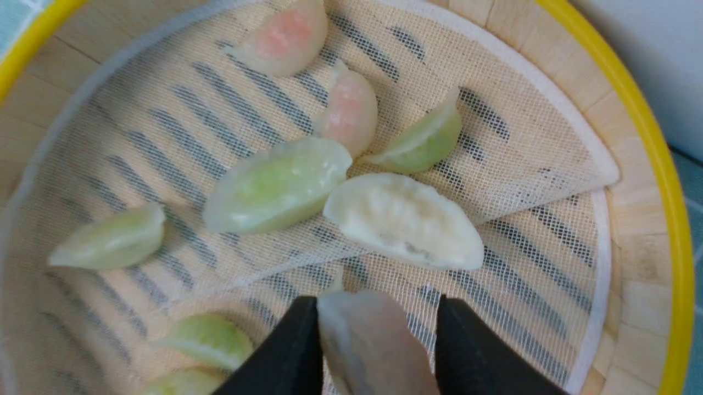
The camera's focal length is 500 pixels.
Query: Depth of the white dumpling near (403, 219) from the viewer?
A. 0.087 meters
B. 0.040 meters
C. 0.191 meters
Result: C
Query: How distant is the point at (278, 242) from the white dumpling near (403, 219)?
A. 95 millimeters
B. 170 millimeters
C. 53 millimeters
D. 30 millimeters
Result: C
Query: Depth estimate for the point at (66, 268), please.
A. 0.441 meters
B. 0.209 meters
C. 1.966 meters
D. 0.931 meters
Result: B
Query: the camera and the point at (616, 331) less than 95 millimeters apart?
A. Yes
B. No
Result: B
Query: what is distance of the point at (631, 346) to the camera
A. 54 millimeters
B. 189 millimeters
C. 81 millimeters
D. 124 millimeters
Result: B
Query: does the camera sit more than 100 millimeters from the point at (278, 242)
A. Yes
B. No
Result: A
